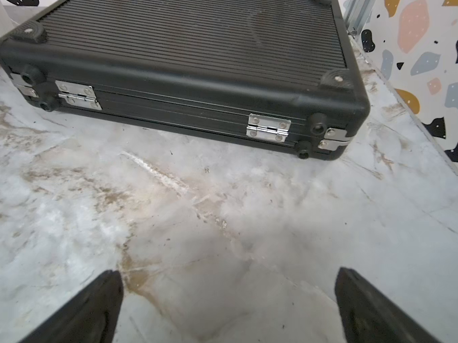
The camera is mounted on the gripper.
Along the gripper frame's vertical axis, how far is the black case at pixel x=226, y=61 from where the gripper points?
up: 6.8cm
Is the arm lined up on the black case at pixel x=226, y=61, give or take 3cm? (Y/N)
N
